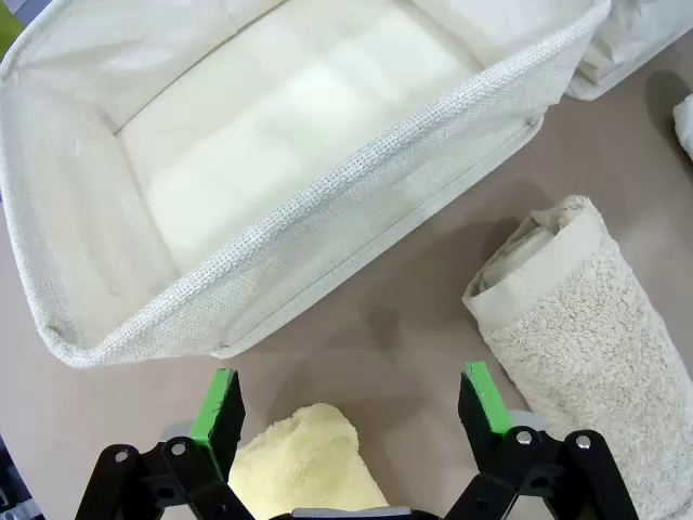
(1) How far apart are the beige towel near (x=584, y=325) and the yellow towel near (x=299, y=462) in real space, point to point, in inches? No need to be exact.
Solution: 6 in.
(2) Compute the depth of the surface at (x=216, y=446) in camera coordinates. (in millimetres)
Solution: 98 mm.
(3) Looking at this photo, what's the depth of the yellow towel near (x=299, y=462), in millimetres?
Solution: 171 mm.
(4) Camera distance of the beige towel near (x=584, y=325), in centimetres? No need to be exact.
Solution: 15 cm.
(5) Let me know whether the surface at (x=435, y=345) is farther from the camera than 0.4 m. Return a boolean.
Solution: False
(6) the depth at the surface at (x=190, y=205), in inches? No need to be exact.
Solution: 10 in.
